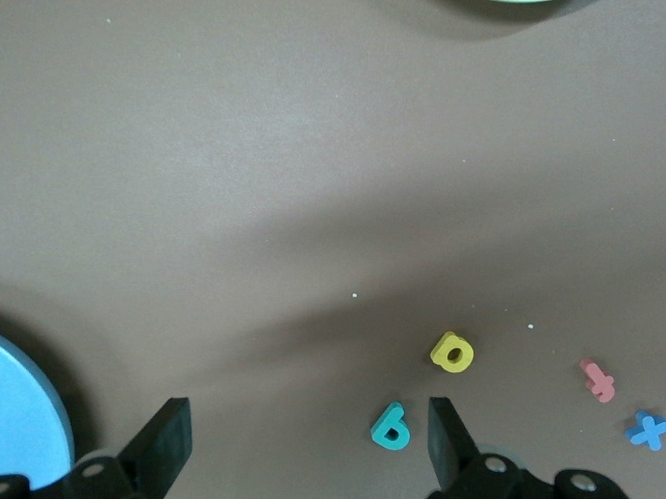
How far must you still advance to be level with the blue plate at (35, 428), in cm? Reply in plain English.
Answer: Counting only the direction the gripper points, the blue plate is ahead of the jaw tips by 9.8 centimeters.
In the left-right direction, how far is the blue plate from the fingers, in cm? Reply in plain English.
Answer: Centering the tool tip on the blue plate calls for a sideways translation of 19.1 centimeters left.
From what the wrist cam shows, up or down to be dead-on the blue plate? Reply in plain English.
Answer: Going by the hand-eye camera, the hand must shift toward the blue plate down.
